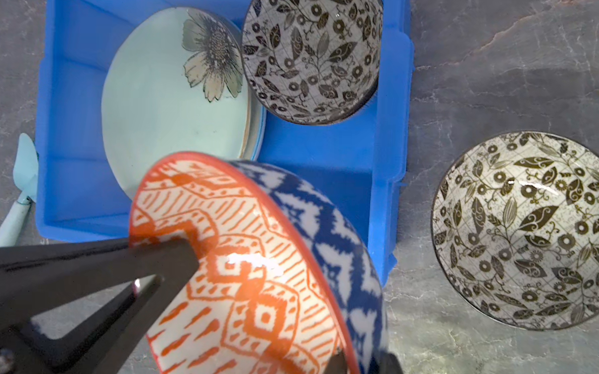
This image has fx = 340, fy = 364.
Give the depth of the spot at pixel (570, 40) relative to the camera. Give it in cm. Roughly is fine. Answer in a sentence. The distance between the lens and the spot at pixel (570, 40) is 24 cm.
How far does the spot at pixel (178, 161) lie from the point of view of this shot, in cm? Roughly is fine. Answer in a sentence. Measured from the camera, the spot at pixel (178, 161) is 12 cm away.
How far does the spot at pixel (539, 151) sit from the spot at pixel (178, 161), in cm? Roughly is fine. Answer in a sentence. As the crow flies, the spot at pixel (178, 161) to the spot at pixel (539, 151) is 22 cm.
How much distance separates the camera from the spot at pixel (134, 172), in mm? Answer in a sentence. From the viewpoint of this photo, the spot at pixel (134, 172) is 408 mm away.
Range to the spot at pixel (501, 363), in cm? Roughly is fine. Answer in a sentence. The range from the camera to the spot at pixel (501, 363) is 26 cm.
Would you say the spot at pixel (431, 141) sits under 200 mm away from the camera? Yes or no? No
